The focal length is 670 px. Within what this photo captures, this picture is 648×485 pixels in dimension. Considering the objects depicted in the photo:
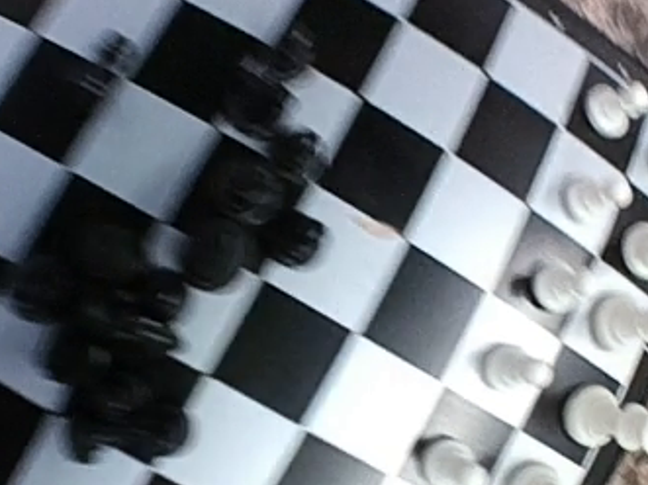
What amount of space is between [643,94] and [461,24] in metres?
0.064

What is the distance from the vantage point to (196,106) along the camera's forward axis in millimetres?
191

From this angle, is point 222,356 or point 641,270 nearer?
point 222,356

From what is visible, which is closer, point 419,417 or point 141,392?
point 141,392

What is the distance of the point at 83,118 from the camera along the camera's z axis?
18.3 centimetres

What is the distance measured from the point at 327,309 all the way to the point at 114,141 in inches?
3.07

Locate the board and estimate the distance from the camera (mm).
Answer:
[370,407], 194 mm

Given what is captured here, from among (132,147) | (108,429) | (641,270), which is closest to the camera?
(108,429)

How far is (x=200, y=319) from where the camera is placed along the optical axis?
0.608 ft

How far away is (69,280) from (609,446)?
0.602 ft

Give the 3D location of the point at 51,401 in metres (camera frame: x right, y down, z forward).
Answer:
(-0.076, 0.045, 0.174)

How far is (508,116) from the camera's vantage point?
213 mm

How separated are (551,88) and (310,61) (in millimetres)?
85

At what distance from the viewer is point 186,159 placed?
0.189 metres

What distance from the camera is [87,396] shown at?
0.548ft

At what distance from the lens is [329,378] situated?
0.629ft

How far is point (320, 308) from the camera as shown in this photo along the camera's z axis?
193mm

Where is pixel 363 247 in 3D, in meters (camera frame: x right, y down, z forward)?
(0.011, 0.001, 0.198)
